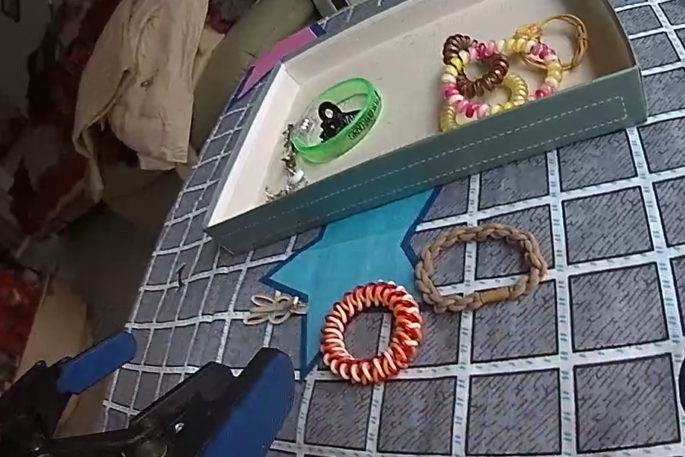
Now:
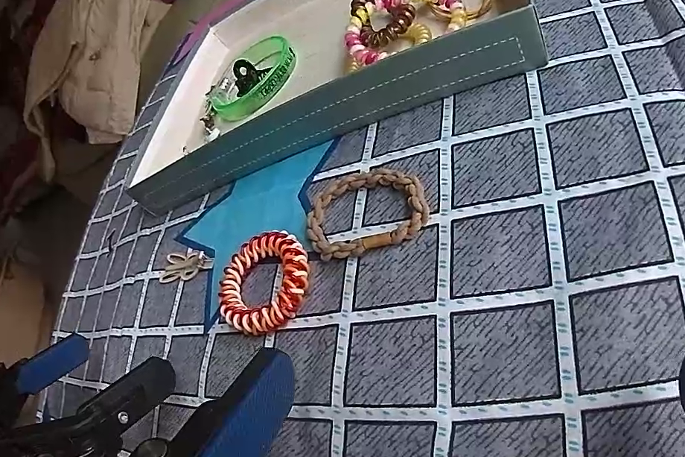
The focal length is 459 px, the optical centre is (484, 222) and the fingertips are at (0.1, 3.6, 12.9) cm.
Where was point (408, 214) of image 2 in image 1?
[524, 269]
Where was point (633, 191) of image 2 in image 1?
out of view
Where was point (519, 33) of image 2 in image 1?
[624, 92]
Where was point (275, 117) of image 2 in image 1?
[372, 166]
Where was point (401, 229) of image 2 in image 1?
[519, 284]
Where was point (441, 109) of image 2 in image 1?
[545, 163]
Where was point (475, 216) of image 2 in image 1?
[591, 272]
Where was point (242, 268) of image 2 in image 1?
[345, 316]
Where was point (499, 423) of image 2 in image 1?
out of view
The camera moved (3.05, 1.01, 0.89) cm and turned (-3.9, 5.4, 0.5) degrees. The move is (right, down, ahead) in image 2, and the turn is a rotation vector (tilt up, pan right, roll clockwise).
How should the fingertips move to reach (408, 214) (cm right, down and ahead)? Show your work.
Match in image 1: (524, 269)
Lens distortion: small
With the camera's turn undone = (524, 269) rotated by (3.9, -5.4, -0.5) degrees = (481, 237)
Parallax in x = 481 - 408 = 73 px
Pixels from centre = 481 - 484 = -3 px
Depth = (focal length * move right - pixels from centre * move ahead) / parallax = (459 * 3.05 - (-3) * 0.89) / 73 = (1399.95 - (-2.67)) / 73 = 1402.62 / 73 = 19.2 cm
Right of the camera = (x - centre x) * depth / focal length = (408 - 484) * 19.2 / 459 = -3.2 cm
Down from the camera = (y - centre y) * depth / focal length = (214 - 222) * 19.2 / 459 = -0.3 cm
Offset = (right, down, depth) - fingertips = (-3.2, -0.3, 19.2) - (0.1, 3.6, 12.9) = (-3.3, -3.9, 6.3) cm
Between the fingers? no
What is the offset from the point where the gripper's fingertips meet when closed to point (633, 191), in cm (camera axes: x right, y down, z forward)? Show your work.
Match in image 1: out of view, so can't triangulate
Estimated depth: about 16.5 cm
Right of the camera: about 5.6 cm
Down from the camera: about -1.2 cm
Offset = (right, down, depth) - fingertips = (5.6, -1.2, 16.5) - (0.1, 3.6, 12.9) = (5.5, -4.8, 3.6) cm
Between the fingers? no
